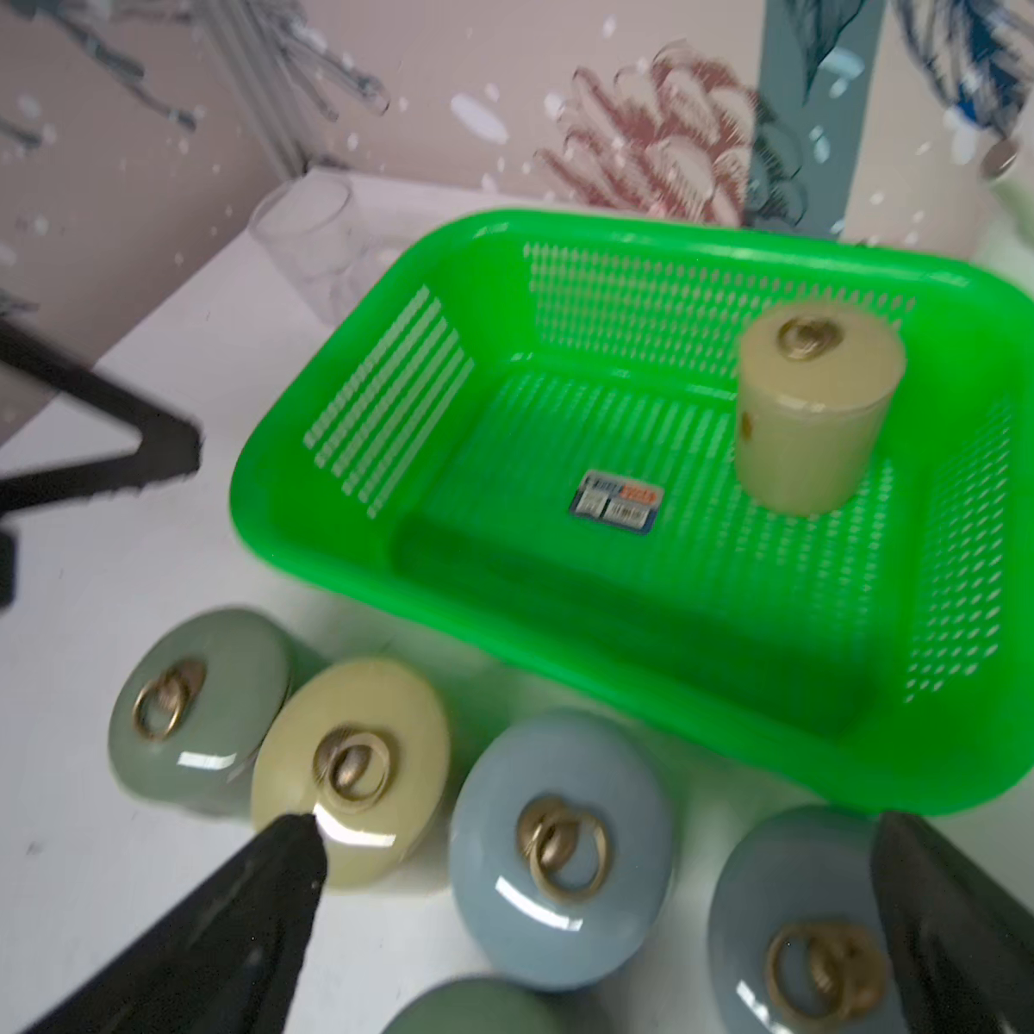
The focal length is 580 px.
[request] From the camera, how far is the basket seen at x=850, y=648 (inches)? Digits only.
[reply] 12.0
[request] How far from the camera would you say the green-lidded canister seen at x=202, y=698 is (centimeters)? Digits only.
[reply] 23.9
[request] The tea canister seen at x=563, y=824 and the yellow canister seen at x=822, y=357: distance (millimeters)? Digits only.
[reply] 228
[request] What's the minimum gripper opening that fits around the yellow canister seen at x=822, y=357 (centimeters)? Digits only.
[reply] 7.4
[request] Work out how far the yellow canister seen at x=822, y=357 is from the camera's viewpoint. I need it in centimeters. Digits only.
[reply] 28.6
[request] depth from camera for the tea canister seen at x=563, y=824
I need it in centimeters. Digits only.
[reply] 19.3
